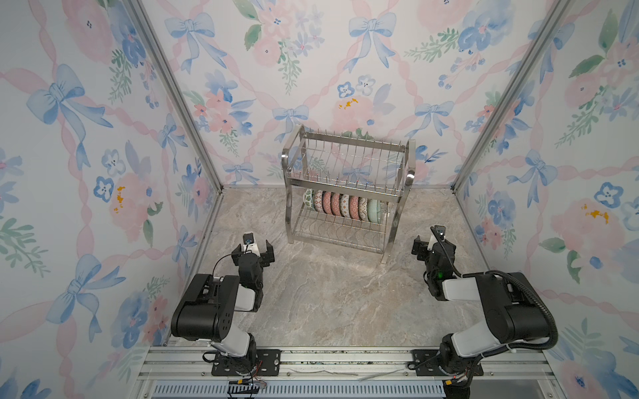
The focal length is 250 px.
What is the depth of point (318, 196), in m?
1.024
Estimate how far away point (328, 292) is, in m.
0.900
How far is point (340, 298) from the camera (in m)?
0.885
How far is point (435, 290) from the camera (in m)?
0.716
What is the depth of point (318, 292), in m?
0.901
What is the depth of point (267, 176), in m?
1.220
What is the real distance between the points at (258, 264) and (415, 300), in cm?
56.4
